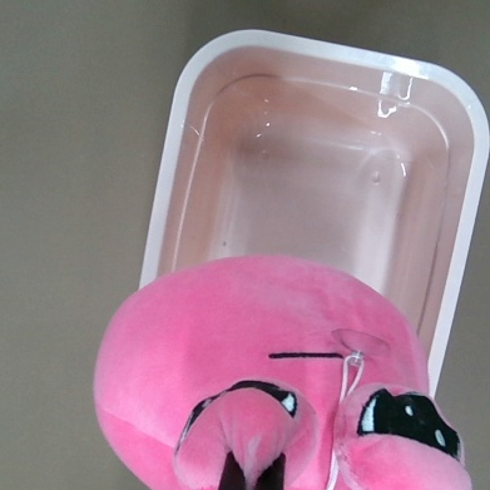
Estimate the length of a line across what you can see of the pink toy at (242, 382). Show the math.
Actual size ~ 15.2 cm
Opposite edges: (98, 361), (438, 411)
Apparent size = sqrt((438 - 98)**2 + (411 - 361)**2) = 344 px
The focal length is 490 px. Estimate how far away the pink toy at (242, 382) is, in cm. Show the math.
Depth = focal length * actual size / apparent size = 490 * 15.2 / 344 = 21.7 cm
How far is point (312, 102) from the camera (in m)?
0.444
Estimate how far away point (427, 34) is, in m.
0.482
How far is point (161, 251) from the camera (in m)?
0.373
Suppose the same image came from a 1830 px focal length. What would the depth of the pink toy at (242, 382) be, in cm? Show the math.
Depth = focal length * actual size / apparent size = 1830 * 15.2 / 344 = 80.9 cm
